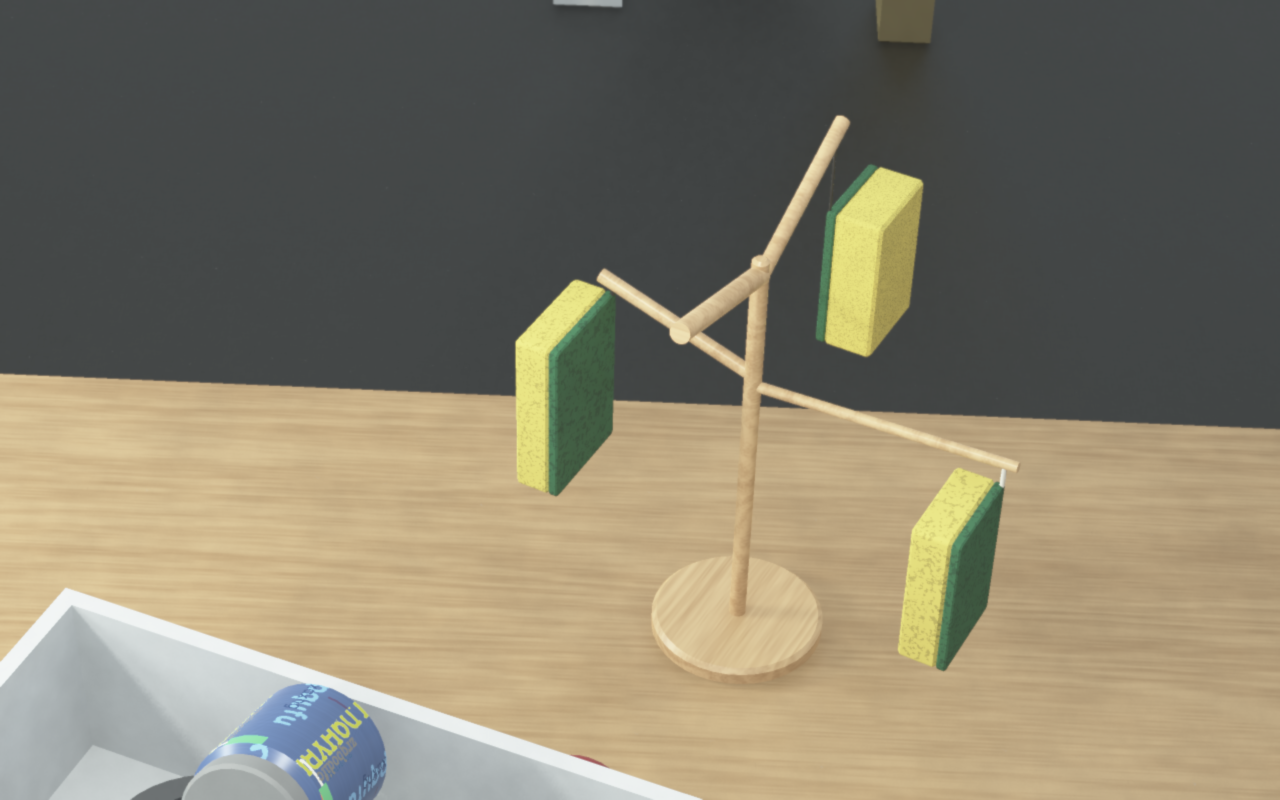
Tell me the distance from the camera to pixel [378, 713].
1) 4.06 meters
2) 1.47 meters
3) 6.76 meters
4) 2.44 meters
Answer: 2) 1.47 meters
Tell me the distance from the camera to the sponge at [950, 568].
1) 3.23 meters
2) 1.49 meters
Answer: 2) 1.49 meters
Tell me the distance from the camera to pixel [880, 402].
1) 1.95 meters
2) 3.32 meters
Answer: 2) 3.32 meters
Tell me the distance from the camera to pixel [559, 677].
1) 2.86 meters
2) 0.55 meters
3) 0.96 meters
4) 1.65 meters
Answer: 4) 1.65 meters
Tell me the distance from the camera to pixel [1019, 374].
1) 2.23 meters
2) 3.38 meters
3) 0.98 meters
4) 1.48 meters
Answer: 2) 3.38 meters
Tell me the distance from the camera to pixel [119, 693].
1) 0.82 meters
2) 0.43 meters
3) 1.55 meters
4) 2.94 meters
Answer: 3) 1.55 meters
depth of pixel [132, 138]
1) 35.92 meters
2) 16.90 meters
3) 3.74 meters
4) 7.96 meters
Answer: 3) 3.74 meters
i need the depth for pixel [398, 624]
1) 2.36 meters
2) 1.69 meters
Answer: 2) 1.69 meters
